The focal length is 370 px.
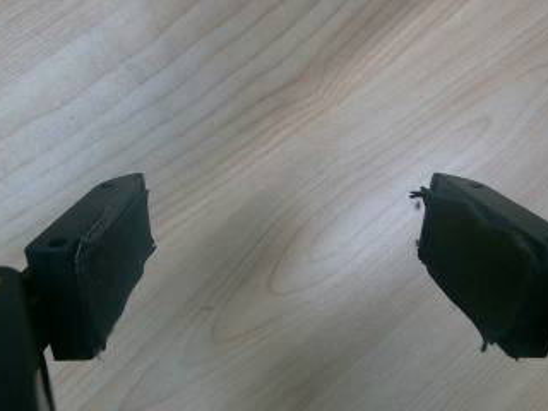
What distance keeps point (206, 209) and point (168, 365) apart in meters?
0.064

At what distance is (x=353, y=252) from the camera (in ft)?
0.522

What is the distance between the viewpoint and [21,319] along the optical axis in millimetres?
59

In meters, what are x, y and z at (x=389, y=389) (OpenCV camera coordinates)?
(0.049, 0.078, 0.159)

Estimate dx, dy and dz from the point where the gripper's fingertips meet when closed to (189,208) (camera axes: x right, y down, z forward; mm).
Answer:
(-36, 6, 42)

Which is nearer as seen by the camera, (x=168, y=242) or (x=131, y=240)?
(x=131, y=240)

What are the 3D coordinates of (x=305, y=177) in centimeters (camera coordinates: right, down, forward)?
(1.3, -1.2, 15.8)

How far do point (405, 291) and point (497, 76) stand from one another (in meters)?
0.108

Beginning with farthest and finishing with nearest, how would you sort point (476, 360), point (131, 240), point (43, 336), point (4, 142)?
point (476, 360), point (4, 142), point (131, 240), point (43, 336)

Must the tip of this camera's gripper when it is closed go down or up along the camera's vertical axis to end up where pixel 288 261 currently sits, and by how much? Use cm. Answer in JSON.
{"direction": "down", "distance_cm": 2.8}

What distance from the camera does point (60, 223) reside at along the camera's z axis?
3.05 inches

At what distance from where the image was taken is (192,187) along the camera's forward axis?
151 millimetres

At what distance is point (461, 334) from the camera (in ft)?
0.540

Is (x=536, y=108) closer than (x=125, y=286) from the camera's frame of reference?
No

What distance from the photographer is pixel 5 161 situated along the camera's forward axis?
0.462 feet

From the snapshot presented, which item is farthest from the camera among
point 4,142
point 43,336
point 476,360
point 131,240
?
point 476,360

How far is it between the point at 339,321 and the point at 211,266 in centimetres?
5.8

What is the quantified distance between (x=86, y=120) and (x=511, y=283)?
0.150m

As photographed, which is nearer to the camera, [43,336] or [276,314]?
[43,336]

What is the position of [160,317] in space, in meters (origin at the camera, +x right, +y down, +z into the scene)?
(-0.045, 0.045, 0.146)

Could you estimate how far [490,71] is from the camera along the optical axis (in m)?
0.173

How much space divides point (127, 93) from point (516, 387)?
21.0 cm

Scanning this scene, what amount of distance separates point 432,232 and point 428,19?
118 mm

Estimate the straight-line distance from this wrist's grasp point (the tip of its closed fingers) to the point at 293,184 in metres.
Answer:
0.050

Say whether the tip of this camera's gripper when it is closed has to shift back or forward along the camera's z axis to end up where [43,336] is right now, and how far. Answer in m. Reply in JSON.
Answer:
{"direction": "back", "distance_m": 0.039}

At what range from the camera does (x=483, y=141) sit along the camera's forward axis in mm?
171

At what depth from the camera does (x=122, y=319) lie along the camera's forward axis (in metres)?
0.144
